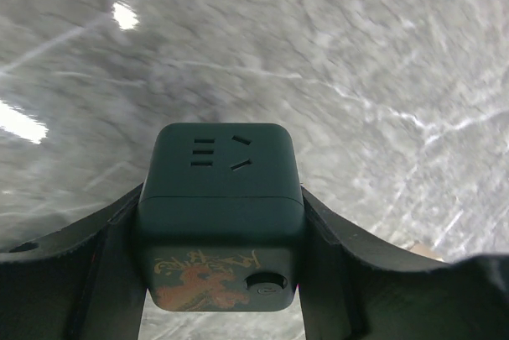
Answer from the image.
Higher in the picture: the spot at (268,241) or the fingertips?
the fingertips
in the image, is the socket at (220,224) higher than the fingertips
no
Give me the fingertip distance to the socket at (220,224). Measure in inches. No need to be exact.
2
